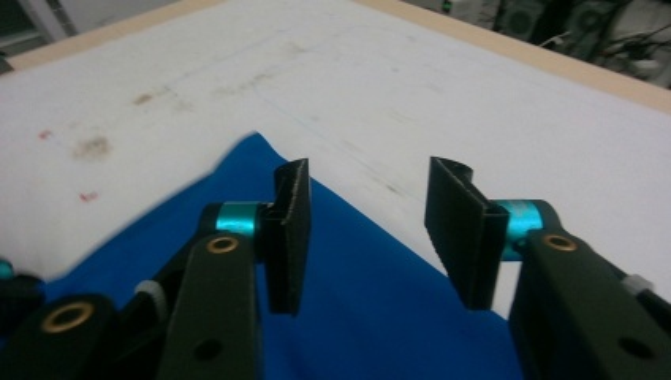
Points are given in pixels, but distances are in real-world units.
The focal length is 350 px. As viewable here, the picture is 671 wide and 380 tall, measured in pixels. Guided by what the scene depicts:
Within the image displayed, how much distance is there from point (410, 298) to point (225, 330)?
13.5 centimetres

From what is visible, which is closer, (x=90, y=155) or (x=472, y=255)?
(x=472, y=255)

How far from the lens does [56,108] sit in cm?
30.8

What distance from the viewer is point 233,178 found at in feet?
0.779

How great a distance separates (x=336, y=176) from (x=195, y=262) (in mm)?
175

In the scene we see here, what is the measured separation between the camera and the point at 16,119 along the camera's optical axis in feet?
0.983

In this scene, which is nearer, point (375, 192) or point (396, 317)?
point (396, 317)

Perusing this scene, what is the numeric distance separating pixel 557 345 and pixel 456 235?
3.6 centimetres

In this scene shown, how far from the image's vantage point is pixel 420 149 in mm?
253

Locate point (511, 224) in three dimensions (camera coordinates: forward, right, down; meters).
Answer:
(0.079, 0.041, 0.008)

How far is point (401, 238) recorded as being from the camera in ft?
0.666

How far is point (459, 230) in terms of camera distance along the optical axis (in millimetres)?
89

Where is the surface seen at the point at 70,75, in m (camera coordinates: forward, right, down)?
(0.346, -0.268, -0.116)

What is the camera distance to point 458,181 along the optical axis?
90 mm

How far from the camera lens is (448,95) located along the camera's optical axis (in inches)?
11.59

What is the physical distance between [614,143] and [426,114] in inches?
5.35

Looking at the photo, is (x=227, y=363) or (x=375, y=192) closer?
(x=227, y=363)
